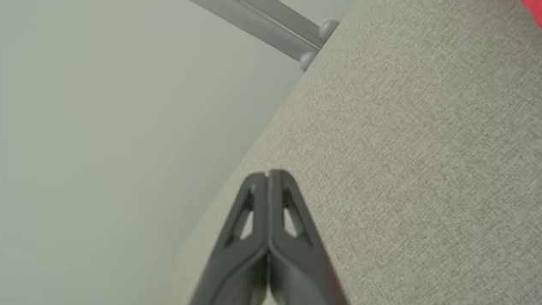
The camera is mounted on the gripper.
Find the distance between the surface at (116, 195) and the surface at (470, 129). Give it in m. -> They're about 0.691 m apart.
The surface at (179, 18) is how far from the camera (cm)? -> I'd estimate 63.2 cm.
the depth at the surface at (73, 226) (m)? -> That's 0.809 m.
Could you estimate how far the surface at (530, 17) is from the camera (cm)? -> I'd say 23.5 cm.
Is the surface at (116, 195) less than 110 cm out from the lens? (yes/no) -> Yes
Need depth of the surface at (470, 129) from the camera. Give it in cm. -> The camera is 24.0 cm from the surface at (470, 129).
